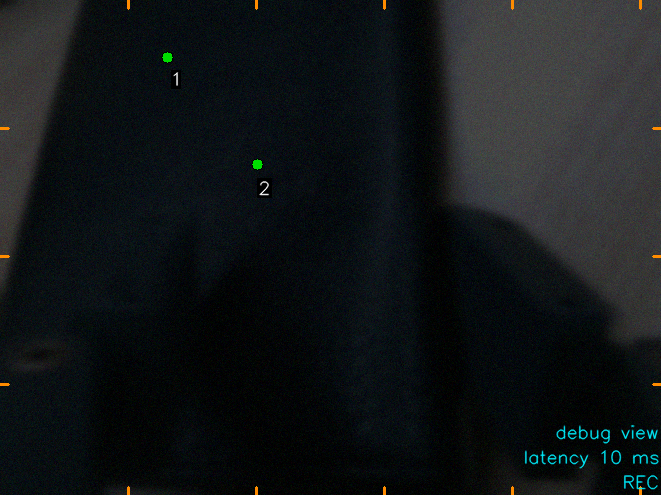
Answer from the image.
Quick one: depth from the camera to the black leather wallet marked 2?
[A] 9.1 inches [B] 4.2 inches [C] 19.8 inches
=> [B]
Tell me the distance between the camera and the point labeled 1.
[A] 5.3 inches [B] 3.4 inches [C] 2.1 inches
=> [A]
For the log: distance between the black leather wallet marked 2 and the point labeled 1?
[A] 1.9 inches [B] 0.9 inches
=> [A]
